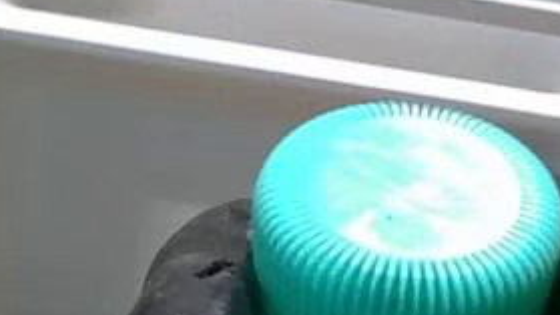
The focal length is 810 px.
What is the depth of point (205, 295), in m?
0.071
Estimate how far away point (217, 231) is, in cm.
8.2
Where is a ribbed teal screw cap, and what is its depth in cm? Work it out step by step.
Pixel: (410, 225)
Endpoints: (253, 258), (558, 258)
Size in the image = 558 - 253 = 305 px
Actual size ≈ 2.8 cm
Distance = focal length · actual size / size in the image = 810 · 2.8 / 305 = 7.4 cm
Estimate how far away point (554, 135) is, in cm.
40.8
